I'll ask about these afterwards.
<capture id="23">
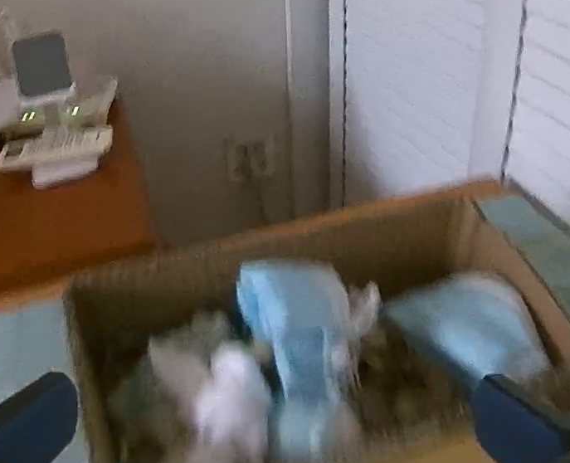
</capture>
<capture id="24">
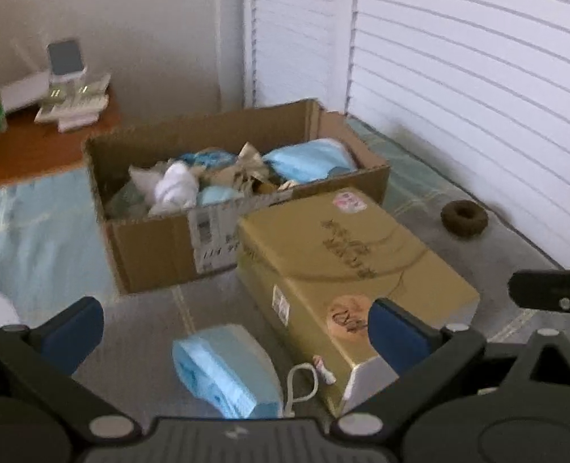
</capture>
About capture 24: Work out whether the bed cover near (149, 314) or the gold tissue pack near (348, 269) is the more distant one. Probably the bed cover.
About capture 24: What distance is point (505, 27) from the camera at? Somewhere near 0.321 metres.
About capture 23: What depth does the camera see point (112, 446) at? Roughly 0.273 metres.
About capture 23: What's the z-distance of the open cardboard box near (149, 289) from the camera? Estimated at 0.309 metres.
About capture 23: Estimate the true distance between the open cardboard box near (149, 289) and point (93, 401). Around 0.074 metres, point to point.
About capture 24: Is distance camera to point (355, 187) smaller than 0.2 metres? No.
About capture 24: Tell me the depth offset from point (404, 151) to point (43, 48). It's 0.256 metres farther away.
